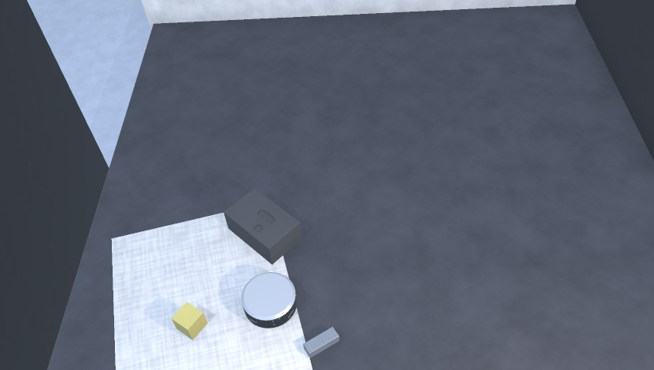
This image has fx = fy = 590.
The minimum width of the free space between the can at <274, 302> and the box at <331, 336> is 51 mm.
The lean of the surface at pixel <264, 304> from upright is 90°.
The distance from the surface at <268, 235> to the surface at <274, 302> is 119 mm.
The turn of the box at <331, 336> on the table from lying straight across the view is 32°.
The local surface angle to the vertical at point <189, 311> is 90°.
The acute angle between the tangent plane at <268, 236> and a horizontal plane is 0°.
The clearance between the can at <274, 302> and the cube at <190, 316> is 60 mm.
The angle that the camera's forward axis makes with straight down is 40°.
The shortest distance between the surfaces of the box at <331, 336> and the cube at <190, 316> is 160 mm.
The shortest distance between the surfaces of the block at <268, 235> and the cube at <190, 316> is 142 mm.
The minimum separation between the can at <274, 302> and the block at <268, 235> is 34 mm.
